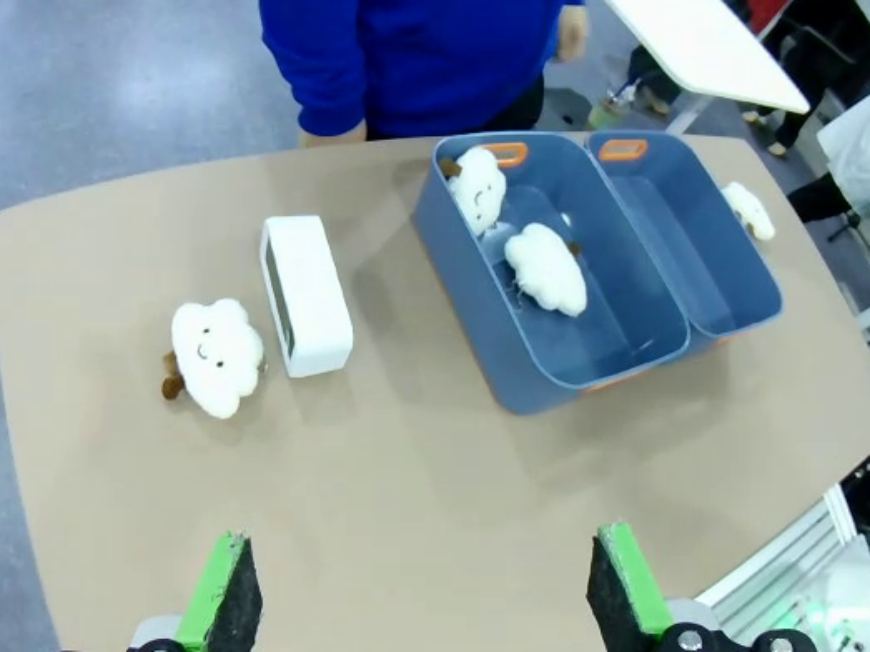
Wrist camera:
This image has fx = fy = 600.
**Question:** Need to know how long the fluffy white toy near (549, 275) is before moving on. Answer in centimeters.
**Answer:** 10.1 cm

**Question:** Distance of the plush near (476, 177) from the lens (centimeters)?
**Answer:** 57.9 cm

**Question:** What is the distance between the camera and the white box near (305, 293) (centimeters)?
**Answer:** 47.4 cm

